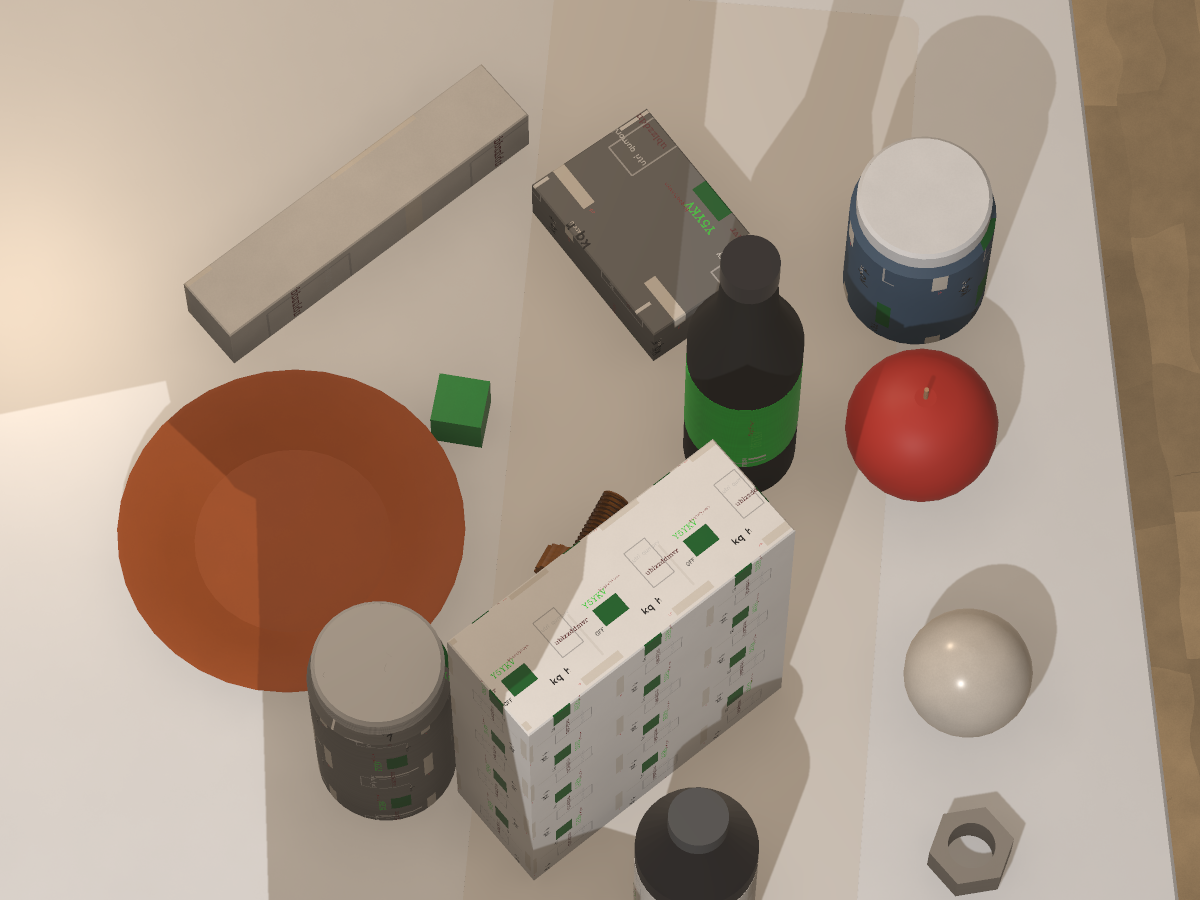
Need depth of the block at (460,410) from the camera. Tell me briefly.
Around 9.3 feet.

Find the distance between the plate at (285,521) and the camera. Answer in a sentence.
It's about 9.3 feet away.

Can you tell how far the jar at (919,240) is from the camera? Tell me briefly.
Looks like 9.1 feet.

